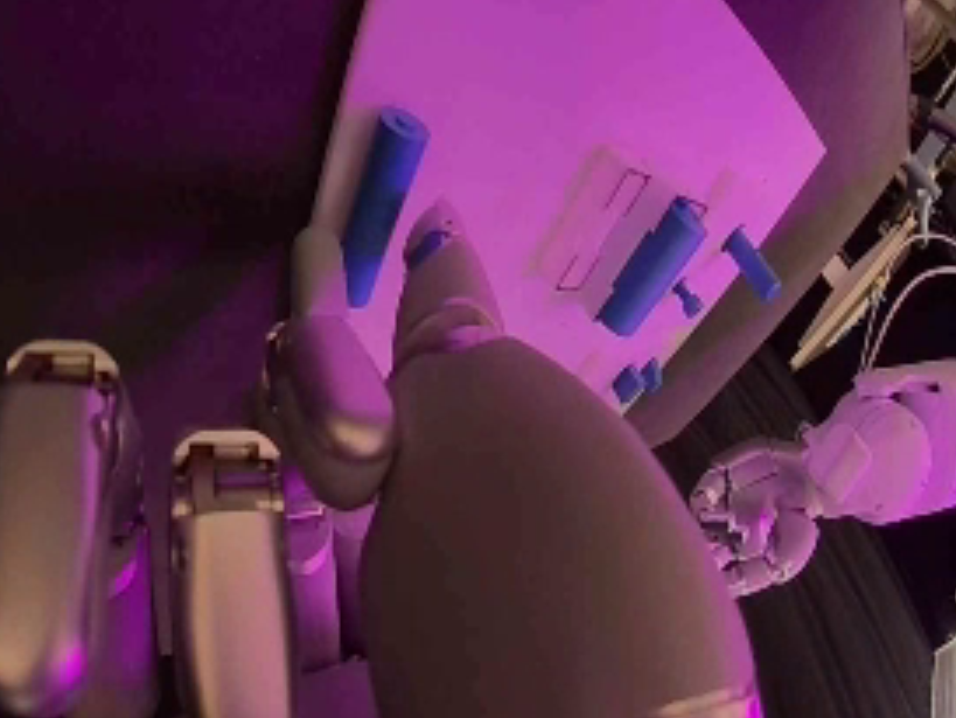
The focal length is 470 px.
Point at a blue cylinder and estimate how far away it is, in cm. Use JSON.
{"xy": [667, 250], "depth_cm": 18.9}
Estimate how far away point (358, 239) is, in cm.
12.9
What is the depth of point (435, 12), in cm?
10.5
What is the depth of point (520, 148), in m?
0.148
